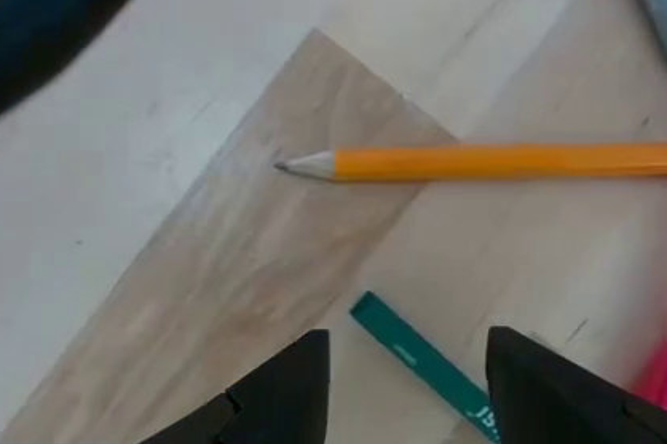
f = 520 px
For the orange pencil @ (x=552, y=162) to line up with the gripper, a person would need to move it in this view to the left.
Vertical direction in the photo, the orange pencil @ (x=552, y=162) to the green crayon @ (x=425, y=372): down.
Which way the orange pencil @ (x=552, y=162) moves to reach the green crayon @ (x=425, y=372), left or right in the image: left.
